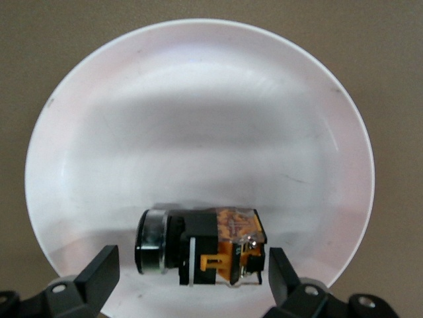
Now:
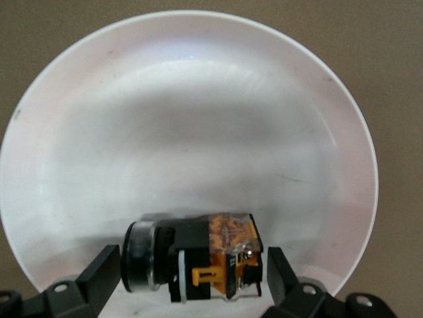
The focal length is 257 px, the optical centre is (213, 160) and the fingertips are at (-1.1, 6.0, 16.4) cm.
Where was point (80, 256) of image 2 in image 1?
[94, 240]
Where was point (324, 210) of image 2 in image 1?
[323, 210]
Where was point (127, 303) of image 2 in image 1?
[138, 284]
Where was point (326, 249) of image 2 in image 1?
[323, 246]
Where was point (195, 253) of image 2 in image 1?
[205, 240]
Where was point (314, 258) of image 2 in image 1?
[311, 253]
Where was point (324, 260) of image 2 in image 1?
[321, 254]
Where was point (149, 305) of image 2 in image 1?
[159, 287]
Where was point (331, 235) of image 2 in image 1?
[328, 234]
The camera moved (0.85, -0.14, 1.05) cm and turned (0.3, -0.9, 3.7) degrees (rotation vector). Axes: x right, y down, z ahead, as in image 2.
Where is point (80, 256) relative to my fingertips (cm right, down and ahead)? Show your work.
Match in image 1: (94, 240)
Lens distortion: small
With the camera's turn undone = (94, 240) rotated by (-0.3, 0.9, -3.7) degrees = (104, 248)
Shift in x = 104 - 80 = 24 px
Pixels from centre = 104 - 213 = -109 px
Depth = (focal length × move right - pixels from centre × move ahead) / shift = (257 × 0.85 - (-109) × 1.05) / 24 = (218.45 - (-114.45)) / 24 = 332.9 / 24 = 13.9 cm
Right of the camera = (x - centre x) × depth / focal length = (80 - 213) × 13.9 / 257 = -7.2 cm
Down from the camera = (y - centre y) × depth / focal length = (256 - 160) × 13.9 / 257 = 5.2 cm
From the fingertips = (right, down, depth) - fingertips = (-7.2, 5.2, 13.9) - (-1.1, 6.0, 16.4) = (-6.1, -0.8, -2.5) cm
Between the fingers? no
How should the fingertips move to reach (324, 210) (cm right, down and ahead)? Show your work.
Match in image 1: (323, 210)
Lens distortion: small
With the camera's turn undone = (323, 210) rotated by (-0.3, 0.9, -3.7) degrees = (331, 204)
Shift in x = 331 - 324 = 7 px, too small to triangulate
Depth ≈ 14.4 cm
Right of the camera = (x - centre x) × depth / focal length = (324 - 213) × 14.4 / 257 = 6.2 cm
Down from the camera = (y - centre y) × depth / focal length = (210 - 160) × 14.4 / 257 = 2.8 cm
From the fingertips = (right, down, depth) - fingertips = (6.2, 2.8, 14.4) - (-1.1, 6.0, 16.4) = (7.3, -3.2, -2.0) cm
Between the fingers? no
